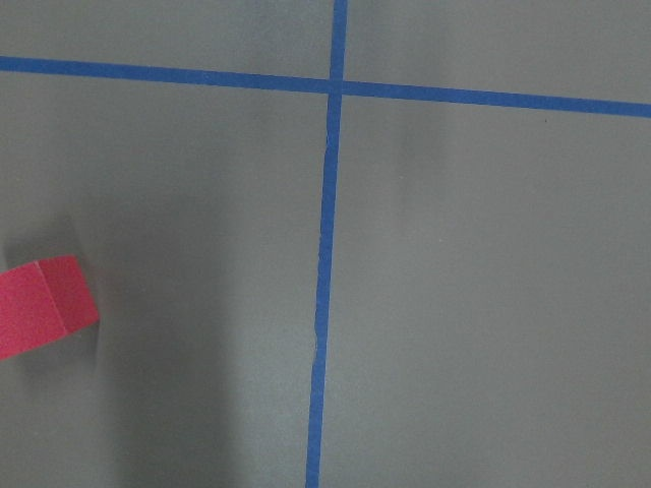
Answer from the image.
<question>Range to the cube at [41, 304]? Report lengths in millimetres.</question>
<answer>292 millimetres from the camera.</answer>
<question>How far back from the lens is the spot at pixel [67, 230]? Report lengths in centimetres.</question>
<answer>About 33.7 centimetres from the camera.</answer>
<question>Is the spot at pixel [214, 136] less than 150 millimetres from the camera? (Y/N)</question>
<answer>N.</answer>
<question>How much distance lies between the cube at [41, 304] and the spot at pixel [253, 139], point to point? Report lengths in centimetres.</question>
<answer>That's roughly 17.6 centimetres.</answer>
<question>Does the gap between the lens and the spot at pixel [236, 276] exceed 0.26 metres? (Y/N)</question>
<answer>Y.</answer>
